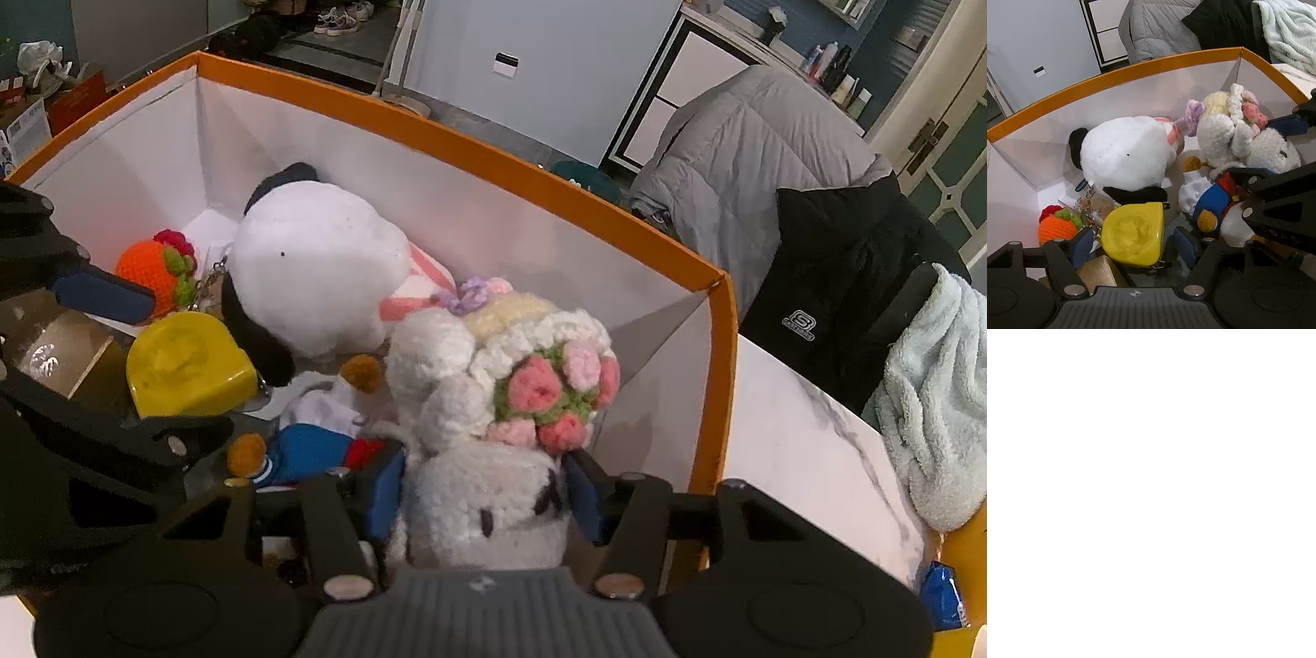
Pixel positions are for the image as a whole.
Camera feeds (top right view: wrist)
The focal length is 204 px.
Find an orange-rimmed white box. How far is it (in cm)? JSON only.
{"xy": [1092, 81], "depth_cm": 16.3}
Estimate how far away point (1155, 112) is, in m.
0.219
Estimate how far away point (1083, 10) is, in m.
1.067
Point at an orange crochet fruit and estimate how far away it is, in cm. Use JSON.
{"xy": [1059, 226], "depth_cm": 18.4}
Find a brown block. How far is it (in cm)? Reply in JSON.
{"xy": [1098, 271], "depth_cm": 12.9}
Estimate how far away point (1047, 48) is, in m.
1.186
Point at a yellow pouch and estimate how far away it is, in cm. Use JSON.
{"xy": [1133, 234], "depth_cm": 15.3}
